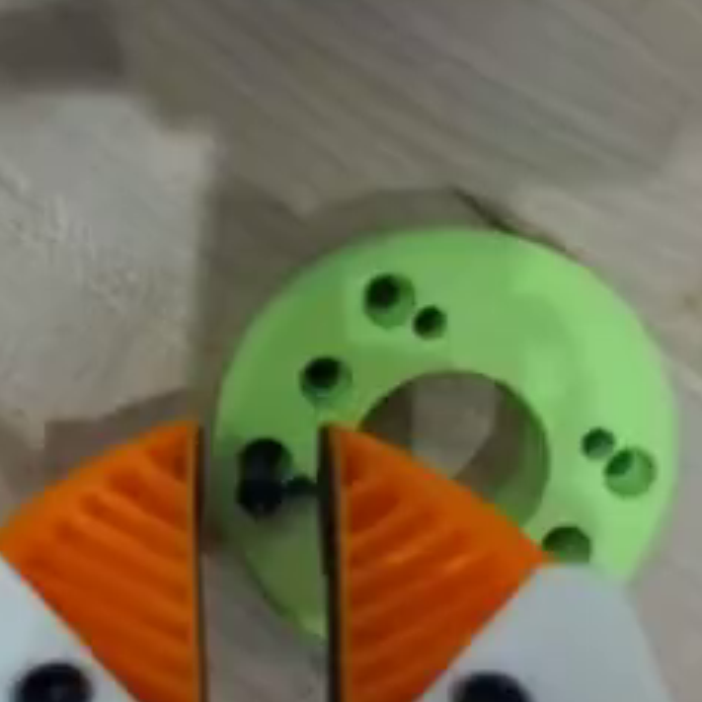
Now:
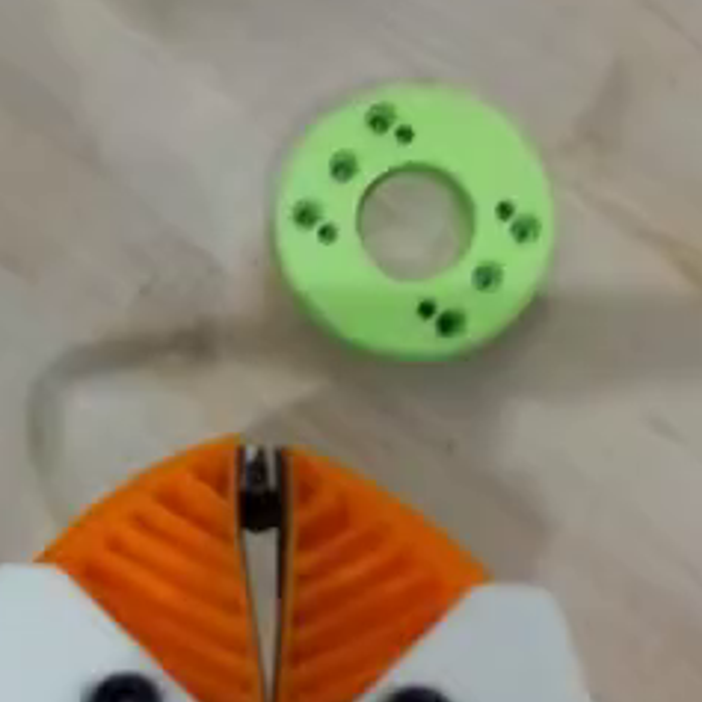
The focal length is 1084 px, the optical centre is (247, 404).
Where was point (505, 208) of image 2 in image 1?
[597, 439]
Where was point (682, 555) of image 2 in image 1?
out of view
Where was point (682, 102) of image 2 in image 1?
out of view
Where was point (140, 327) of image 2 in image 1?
hidden
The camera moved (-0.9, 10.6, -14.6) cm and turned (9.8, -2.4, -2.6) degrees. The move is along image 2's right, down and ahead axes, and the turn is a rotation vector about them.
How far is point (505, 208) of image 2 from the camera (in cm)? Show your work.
Same point in image 1: (597, 439)
Lens distortion: small
With the camera's turn undone = (597, 439) rotated by (-9.8, 2.4, 2.6) degrees = (650, 647)
Parallax in y = 647 − 208 = 439 px
Pixels from centre = 647 − 404 = 243 px
Depth = (focal length × move down − pixels from centre × move ahead) / parallax = (1084 × 10.6 − 243 × (-14.6)) / 439 = (11490.4 − (-3547.8)) / 439 = 15038.2 / 439 = 34.3 cm
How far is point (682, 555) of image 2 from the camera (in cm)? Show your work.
Same point in image 1: out of view, so can't triangulate
Depth ≈ 37.2 cm
